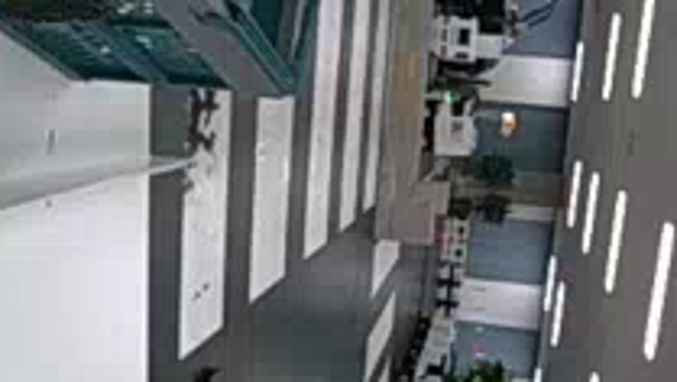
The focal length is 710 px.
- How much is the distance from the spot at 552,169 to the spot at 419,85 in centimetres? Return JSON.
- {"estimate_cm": 696}
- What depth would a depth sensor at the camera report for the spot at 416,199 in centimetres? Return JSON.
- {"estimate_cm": 722}
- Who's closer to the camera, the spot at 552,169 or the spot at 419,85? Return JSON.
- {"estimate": "spot at 419,85"}
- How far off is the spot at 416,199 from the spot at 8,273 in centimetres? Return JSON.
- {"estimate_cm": 685}
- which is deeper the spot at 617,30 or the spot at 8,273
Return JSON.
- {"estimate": "spot at 617,30"}
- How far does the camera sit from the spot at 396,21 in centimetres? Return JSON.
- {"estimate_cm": 670}
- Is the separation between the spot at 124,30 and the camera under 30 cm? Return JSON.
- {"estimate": false}
